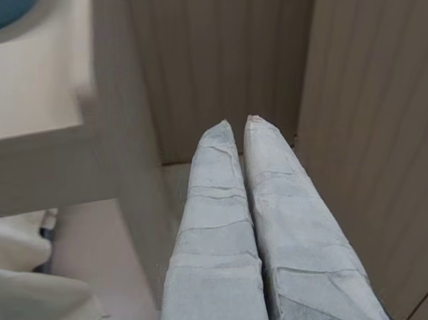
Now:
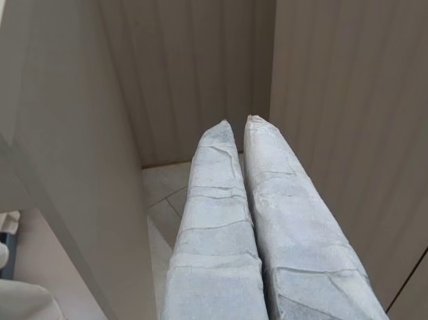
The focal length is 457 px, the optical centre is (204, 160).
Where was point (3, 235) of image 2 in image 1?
[42, 231]
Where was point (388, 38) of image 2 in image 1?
out of view
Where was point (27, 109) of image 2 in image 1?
[109, 100]
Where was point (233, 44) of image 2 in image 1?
[260, 41]
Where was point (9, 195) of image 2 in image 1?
[90, 185]
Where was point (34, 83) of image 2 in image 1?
[110, 74]
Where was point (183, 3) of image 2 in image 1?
[213, 1]
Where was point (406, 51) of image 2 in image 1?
out of view
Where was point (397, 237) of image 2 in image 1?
out of view
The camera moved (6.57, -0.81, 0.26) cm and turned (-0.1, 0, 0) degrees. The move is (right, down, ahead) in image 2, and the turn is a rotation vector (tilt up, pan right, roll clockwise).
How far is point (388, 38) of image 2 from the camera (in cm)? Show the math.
Match in image 1: out of view, so can't triangulate
Depth by eye ≈ 58.1 cm
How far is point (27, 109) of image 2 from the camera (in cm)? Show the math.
Match in image 1: (109, 100)
Lens distortion: small
Corrected for the turn = (109, 100) rotated by (0.1, 0, 0) degrees = (109, 99)
Disparity in x = 109 - 27 = 82 px
Pixels from centre = 109 - 204 = -95 px
Depth = (focal length · move right - pixels from centre · move ahead) / disparity = (457 · 6.57 - (-95) · 0.26) / 82 = (3002.49 - (-24.7)) / 82 = 3027.19 / 82 = 36.9 cm
